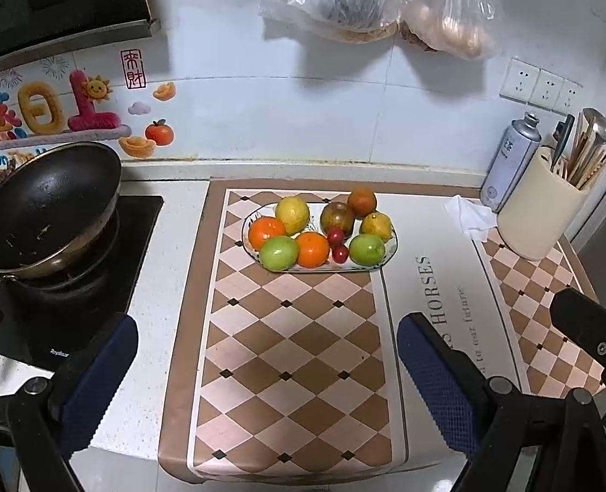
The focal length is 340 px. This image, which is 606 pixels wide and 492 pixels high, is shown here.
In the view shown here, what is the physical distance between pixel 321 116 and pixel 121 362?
1.932ft

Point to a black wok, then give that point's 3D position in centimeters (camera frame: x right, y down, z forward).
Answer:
(45, 215), at (-48.2, -5.0, 49.1)

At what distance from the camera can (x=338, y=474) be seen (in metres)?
0.37

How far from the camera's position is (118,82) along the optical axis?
49.7 cm

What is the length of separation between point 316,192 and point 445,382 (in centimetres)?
61.7

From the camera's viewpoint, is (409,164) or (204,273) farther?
(409,164)

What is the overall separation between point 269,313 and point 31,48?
587mm

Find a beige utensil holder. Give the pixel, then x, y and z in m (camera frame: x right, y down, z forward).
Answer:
(538, 212), at (0.470, -0.055, 0.539)

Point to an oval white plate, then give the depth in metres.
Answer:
(391, 243), 0.581 metres

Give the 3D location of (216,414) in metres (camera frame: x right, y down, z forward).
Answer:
(-0.108, 0.226, 0.393)

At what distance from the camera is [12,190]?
0.45 meters

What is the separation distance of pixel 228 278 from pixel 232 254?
2.02 inches

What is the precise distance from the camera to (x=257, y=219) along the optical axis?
0.55 m

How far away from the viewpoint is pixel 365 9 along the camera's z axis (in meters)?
0.35

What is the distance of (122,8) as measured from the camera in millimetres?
326

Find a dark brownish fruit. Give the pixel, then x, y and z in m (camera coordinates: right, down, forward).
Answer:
(338, 217), at (0.060, -0.047, 0.561)

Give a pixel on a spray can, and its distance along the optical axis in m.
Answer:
(508, 163), 0.606 m

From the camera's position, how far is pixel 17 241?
1.439ft

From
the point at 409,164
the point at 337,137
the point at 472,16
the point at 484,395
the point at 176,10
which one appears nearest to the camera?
the point at 484,395

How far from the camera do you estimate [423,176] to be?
717 mm

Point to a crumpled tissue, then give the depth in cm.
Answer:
(470, 216), 66.1 cm

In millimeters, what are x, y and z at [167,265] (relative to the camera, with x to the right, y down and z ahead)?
(-231, 35, 537)
